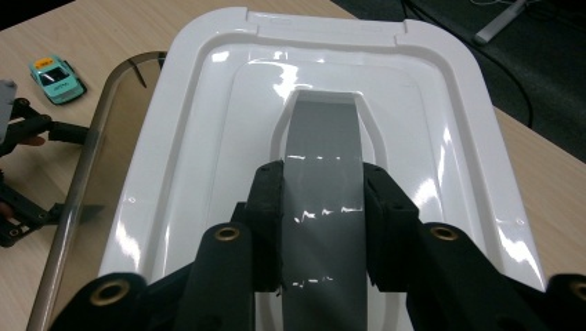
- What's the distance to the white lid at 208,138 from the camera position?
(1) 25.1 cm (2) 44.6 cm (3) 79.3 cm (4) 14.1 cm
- 4
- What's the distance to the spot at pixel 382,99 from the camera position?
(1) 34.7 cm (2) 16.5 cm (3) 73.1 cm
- 2
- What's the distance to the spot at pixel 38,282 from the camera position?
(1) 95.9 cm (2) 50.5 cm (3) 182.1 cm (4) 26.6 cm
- 4
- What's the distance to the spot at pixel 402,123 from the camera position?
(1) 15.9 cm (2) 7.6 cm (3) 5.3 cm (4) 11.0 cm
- 1
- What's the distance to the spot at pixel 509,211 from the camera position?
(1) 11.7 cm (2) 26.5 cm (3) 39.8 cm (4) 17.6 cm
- 1
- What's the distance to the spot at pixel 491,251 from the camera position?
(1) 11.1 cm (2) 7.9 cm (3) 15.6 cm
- 1
